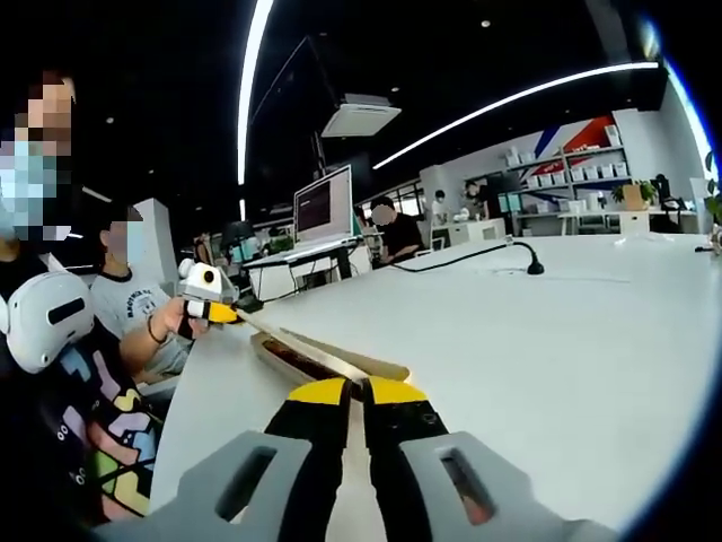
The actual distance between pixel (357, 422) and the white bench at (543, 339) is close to 18.9 centimeters.
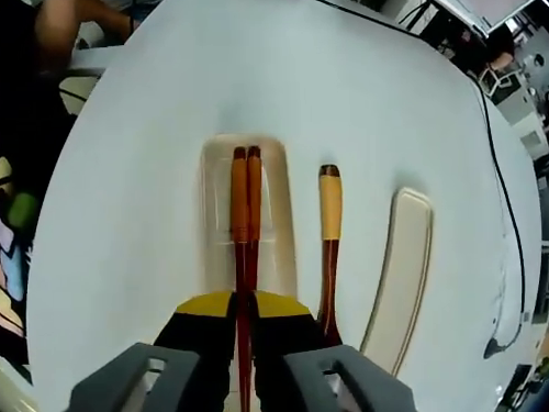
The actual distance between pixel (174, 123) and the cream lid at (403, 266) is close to 21.8 centimeters.
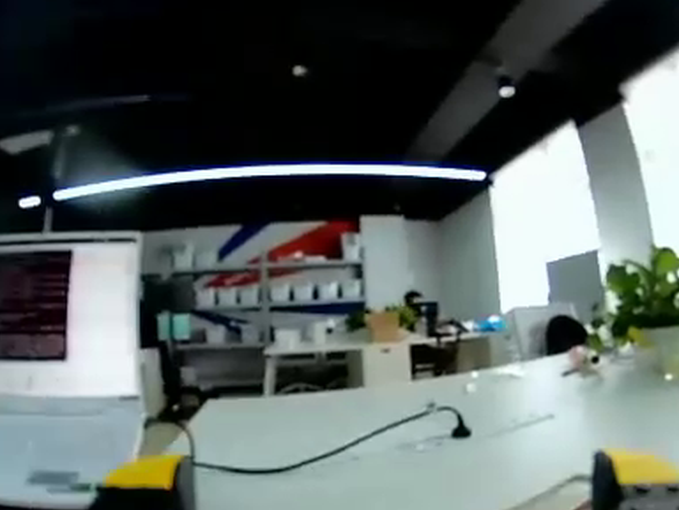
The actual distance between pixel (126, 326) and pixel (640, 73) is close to 315.4 centimeters.
